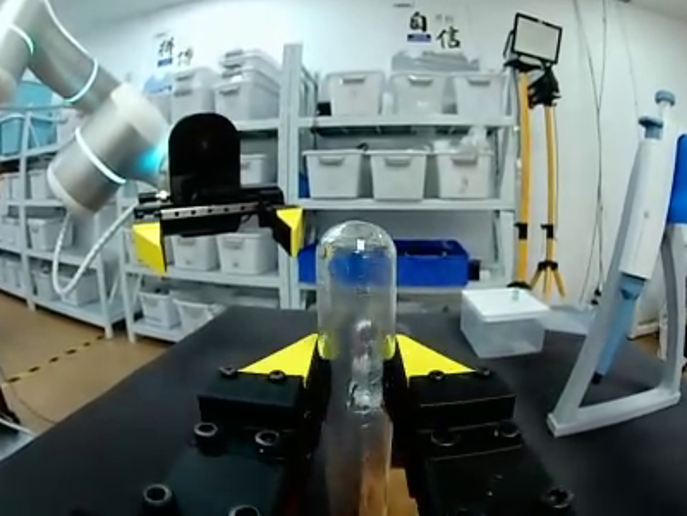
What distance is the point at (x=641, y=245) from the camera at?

It's 19.1 cm away.

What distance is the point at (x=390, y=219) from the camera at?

It's 230.8 cm away.

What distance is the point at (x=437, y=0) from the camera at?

It's 199.7 cm away.

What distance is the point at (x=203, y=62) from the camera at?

It's 231.2 cm away.

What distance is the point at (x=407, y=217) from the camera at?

It's 228.8 cm away.

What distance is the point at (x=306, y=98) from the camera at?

It's 195.5 cm away.

